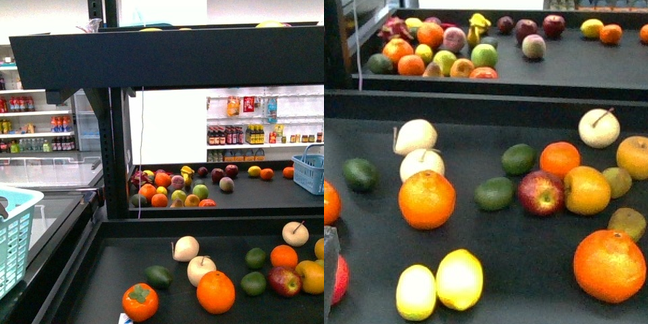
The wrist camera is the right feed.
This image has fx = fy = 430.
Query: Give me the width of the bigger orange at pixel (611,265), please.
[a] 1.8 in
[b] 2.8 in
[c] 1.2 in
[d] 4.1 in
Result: d
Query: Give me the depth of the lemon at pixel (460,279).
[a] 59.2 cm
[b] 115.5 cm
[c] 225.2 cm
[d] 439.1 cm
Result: a
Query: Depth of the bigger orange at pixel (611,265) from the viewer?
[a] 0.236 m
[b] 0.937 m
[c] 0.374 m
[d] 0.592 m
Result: d
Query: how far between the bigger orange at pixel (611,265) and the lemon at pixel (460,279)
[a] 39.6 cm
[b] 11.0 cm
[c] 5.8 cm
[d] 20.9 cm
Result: d
